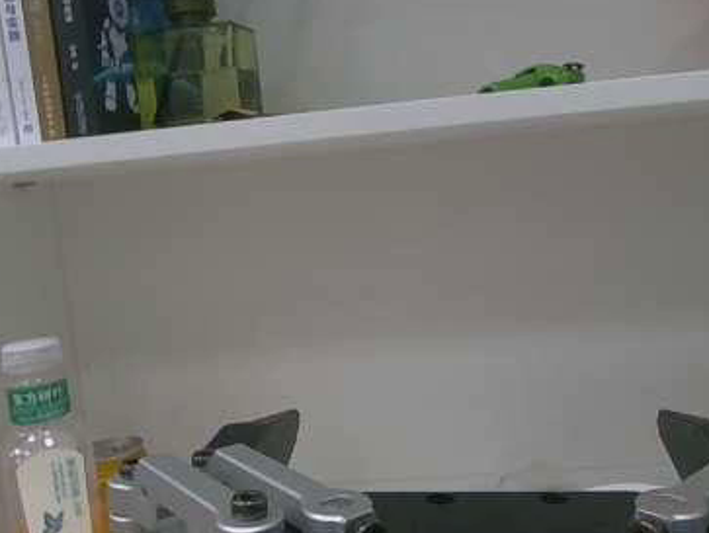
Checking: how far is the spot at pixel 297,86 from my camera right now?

It's 29.1 in away.

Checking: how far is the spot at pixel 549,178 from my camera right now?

It's 27.6 in away.

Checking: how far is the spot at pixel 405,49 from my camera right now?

It's 28.1 in away.

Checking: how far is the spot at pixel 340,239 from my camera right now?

It's 29.5 in away.

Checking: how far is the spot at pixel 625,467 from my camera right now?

It's 28.3 in away.

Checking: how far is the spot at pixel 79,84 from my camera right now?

It's 23.0 in away.

